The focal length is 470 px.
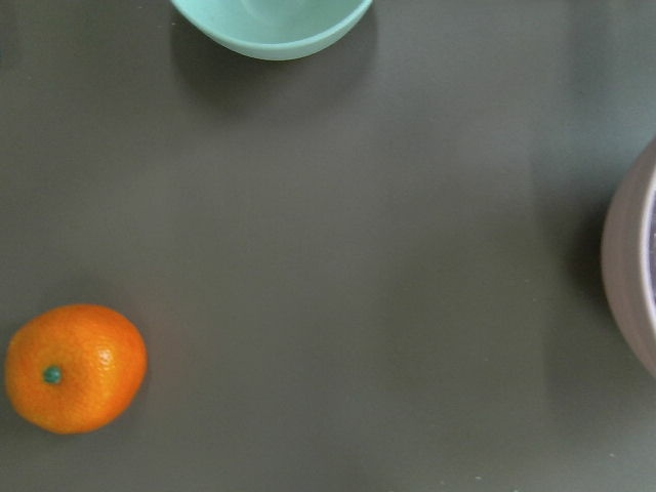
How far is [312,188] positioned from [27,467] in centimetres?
25.6

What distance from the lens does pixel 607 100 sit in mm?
306

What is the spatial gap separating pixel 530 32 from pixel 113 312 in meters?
0.32

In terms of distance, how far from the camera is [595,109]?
0.31m

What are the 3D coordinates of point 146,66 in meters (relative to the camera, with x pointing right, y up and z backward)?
(-0.120, 0.117, -0.311)

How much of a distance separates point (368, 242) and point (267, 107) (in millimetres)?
110

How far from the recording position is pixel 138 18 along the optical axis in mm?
312

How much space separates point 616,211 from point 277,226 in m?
0.19

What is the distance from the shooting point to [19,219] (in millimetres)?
308

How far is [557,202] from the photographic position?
30.4cm

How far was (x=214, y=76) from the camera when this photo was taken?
0.31 meters

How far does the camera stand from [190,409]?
0.991 feet

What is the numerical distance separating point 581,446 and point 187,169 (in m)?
0.31

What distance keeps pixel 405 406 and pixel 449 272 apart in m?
0.09

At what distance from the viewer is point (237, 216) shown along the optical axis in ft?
1.01

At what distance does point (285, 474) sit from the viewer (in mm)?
300

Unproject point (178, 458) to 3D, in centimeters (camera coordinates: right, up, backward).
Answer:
(-9.6, -13.6, -30.1)

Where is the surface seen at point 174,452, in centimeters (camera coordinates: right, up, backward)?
(-9.8, -13.2, -30.1)
